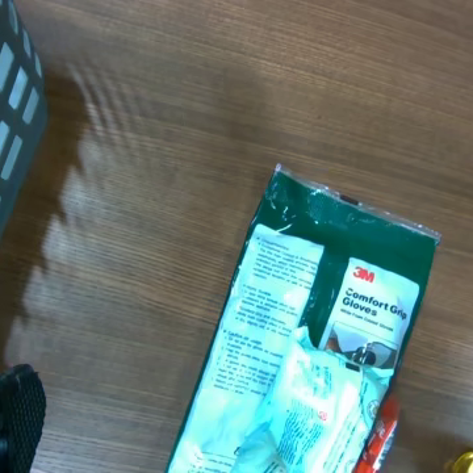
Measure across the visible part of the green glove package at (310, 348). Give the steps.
True span ≈ 12.5 cm
Opposite edges: (221, 318), (391, 376)
Span in the image = √((391 − 221)² + (376 − 318)²) = 180 px
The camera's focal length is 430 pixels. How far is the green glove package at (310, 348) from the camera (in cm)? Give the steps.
Depth = focal length × true span / span in the image = 430 × 12.5 / 180 = 29.9 cm
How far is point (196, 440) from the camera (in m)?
0.274
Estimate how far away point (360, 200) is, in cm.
32.8
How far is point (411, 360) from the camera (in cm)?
31.8
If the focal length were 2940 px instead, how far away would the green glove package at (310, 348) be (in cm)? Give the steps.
Depth = focal length × true span / span in the image = 2940 × 12.5 / 180 = 204.2 cm
